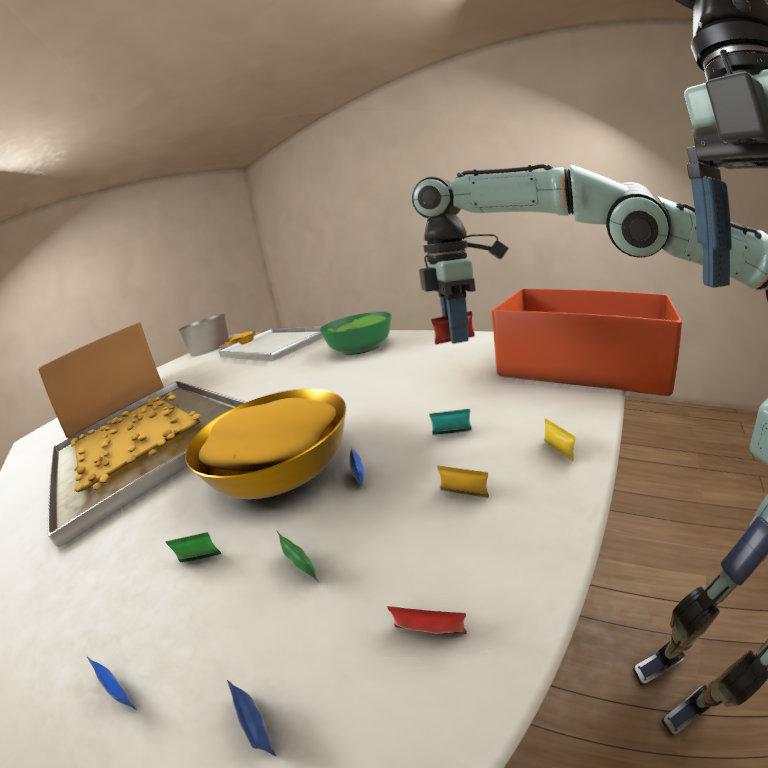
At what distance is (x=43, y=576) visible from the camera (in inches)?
13.49

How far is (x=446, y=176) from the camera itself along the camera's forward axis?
2055mm

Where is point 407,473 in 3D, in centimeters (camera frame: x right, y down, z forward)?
(3.7, 13.9, 53.0)

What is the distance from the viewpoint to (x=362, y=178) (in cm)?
244.4

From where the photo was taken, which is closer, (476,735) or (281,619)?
(476,735)

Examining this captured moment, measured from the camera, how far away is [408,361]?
3.329 feet

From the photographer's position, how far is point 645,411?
169.7cm

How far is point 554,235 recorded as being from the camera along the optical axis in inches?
71.45

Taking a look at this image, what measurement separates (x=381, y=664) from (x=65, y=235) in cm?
355.1

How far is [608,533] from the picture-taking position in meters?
1.062

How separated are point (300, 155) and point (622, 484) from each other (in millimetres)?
3473

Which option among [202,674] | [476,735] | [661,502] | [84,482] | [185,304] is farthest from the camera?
[185,304]

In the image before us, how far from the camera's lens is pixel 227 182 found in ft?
10.067

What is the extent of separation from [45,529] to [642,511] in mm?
1941

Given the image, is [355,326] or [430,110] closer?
[355,326]

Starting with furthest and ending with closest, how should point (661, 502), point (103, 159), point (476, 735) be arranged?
1. point (103, 159)
2. point (661, 502)
3. point (476, 735)

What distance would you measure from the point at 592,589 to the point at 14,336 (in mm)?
3965

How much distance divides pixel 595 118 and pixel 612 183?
6.004ft

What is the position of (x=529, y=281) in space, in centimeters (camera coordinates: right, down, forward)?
(93.9, -66.1, 204.7)

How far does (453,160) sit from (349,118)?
1025 mm

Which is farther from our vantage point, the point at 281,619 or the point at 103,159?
the point at 103,159

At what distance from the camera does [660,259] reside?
1.457m

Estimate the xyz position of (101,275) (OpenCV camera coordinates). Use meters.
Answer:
(-2.495, -0.958, 2.259)
